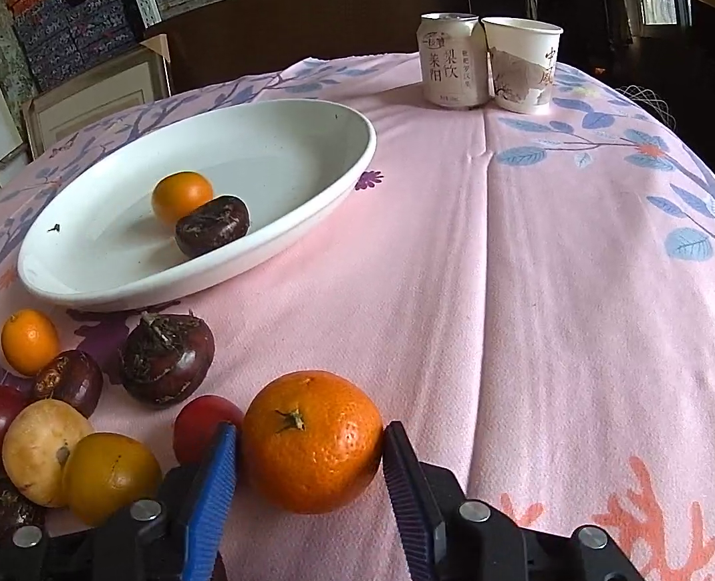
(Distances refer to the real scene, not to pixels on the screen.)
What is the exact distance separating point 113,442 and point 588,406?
0.169 metres

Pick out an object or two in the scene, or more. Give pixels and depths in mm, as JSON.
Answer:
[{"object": "paper cup", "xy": [521, 65], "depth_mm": 298}, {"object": "drink can", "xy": [450, 61], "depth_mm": 323}, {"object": "tangerine", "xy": [313, 441], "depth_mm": 101}]

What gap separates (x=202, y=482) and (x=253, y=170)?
25.5cm

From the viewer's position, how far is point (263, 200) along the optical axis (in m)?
0.254

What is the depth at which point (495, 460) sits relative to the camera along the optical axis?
0.122m

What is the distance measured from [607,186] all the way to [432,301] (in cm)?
15.4

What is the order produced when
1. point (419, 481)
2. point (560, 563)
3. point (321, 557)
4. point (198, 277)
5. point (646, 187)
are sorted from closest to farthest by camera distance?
1. point (560, 563)
2. point (419, 481)
3. point (321, 557)
4. point (198, 277)
5. point (646, 187)

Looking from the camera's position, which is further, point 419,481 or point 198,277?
point 198,277

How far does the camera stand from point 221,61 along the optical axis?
1029mm

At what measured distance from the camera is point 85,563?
51 millimetres

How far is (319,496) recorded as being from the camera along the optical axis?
0.327ft

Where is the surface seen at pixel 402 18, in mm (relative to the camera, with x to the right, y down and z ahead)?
(139, -727, 922)

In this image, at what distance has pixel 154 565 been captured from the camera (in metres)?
0.054

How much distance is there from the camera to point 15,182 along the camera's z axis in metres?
0.463

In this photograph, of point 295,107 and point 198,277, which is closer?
point 198,277

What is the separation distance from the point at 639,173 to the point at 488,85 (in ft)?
0.583

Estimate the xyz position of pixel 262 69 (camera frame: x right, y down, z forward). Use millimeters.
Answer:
(-252, -642, 1040)

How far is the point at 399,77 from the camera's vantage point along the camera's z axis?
0.441 m
